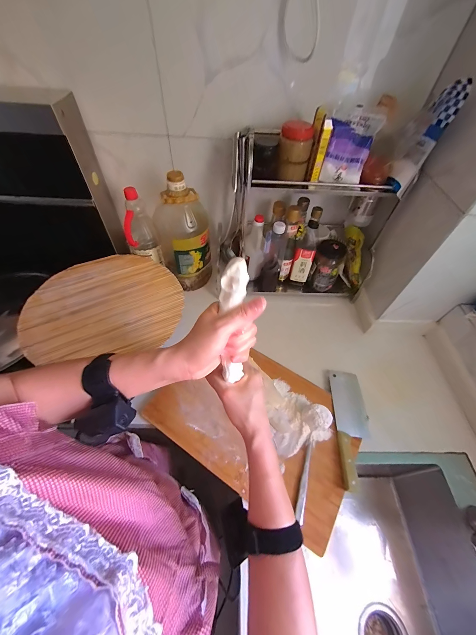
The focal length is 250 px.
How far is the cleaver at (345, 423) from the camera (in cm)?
60.5
